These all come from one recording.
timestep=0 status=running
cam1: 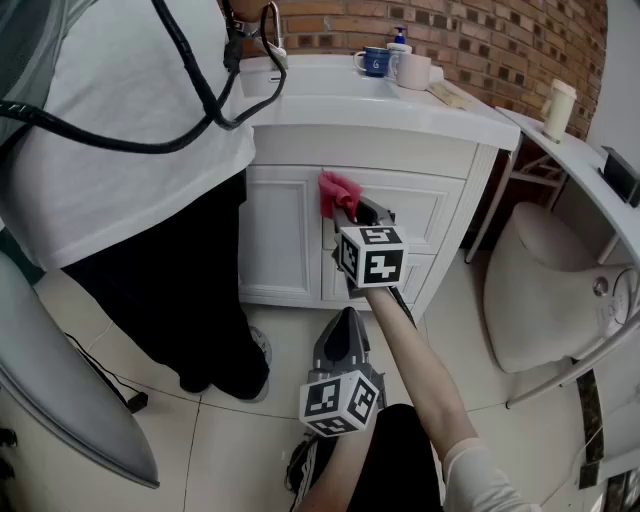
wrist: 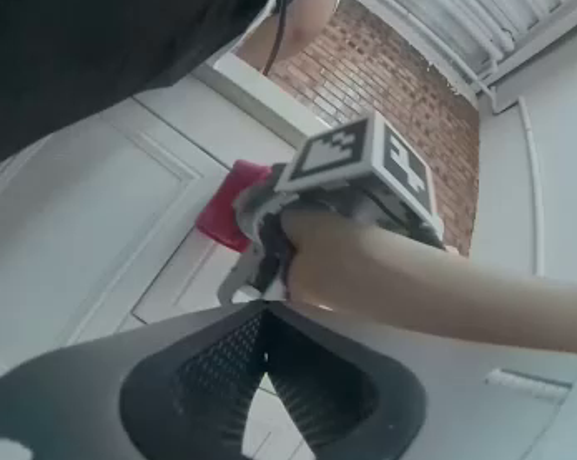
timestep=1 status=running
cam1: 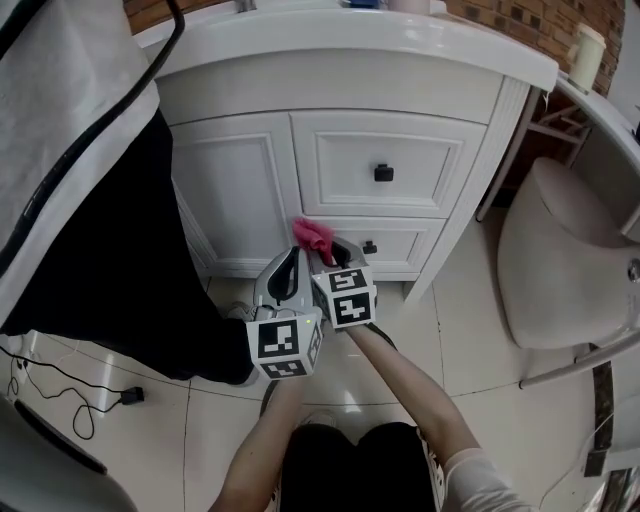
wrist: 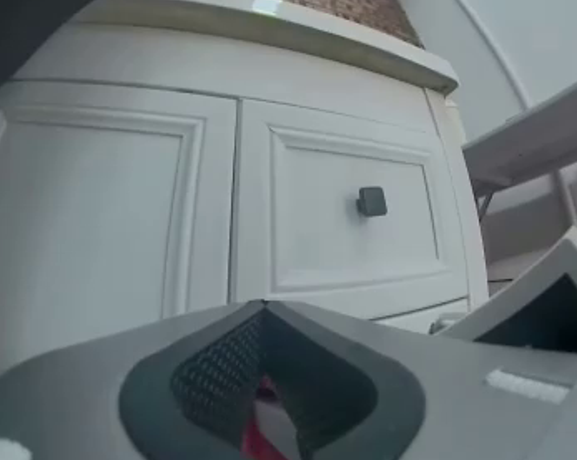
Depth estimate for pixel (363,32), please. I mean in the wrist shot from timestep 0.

49.2 inches

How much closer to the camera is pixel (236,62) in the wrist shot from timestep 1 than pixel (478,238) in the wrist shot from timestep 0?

40.3 inches

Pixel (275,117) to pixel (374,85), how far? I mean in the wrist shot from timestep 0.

45.5 inches

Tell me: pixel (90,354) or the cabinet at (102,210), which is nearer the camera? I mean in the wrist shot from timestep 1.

Pixel (90,354)

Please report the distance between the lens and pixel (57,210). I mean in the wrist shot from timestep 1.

6.3 inches

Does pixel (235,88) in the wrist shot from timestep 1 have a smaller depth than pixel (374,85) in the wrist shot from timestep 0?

Yes

